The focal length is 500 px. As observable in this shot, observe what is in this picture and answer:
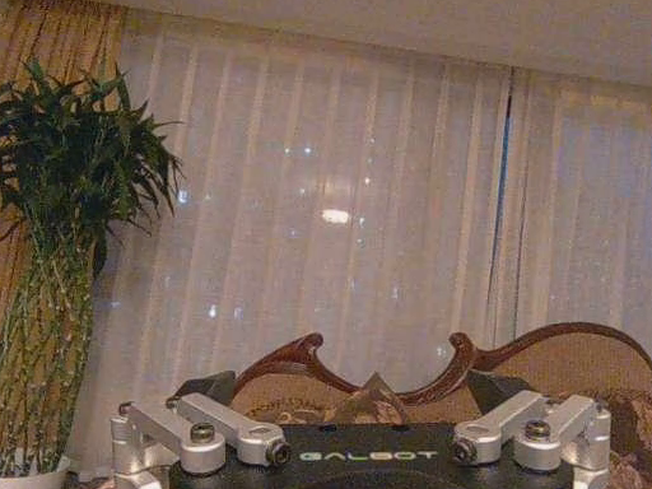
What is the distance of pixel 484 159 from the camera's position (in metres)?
2.67

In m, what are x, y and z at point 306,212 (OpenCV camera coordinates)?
(-0.103, -0.165, 2.606)

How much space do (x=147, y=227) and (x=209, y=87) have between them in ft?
2.65

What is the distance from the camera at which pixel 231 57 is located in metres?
2.70

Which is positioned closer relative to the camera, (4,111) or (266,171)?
(4,111)

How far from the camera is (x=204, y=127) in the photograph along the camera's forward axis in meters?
2.65

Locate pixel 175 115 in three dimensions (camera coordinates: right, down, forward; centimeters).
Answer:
(-78.8, -67.2, 264.1)

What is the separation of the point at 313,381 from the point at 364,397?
0.30 m

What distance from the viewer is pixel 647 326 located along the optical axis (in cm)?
260.2

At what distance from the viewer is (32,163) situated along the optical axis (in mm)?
1706

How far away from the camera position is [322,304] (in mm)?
2559

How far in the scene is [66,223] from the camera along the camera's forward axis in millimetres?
1783

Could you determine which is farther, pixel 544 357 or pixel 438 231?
pixel 438 231

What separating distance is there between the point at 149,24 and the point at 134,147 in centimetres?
120.4

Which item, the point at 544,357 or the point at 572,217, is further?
the point at 572,217

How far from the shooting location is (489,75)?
2.73m

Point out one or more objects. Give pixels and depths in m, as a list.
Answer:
- plant (51, 273): 1.754 m

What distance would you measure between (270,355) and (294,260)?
742 mm
